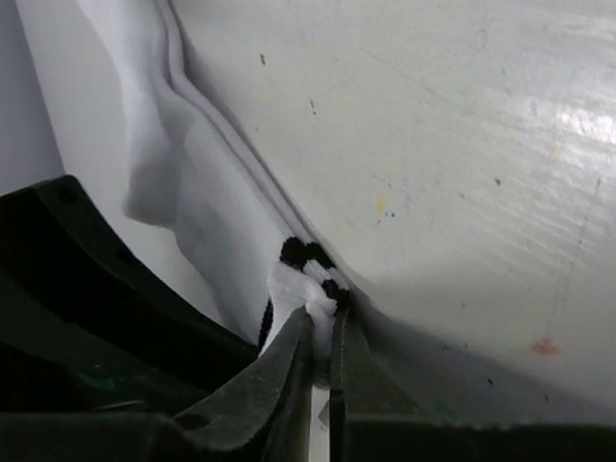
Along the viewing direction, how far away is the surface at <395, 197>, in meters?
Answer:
0.116 meters
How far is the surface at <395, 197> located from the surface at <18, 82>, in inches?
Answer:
23.9 inches
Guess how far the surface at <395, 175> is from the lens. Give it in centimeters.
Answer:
11.4 centimeters
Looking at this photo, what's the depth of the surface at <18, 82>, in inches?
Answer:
23.8 inches
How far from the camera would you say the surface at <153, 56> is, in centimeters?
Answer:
19.1 centimeters
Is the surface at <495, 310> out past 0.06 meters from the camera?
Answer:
yes
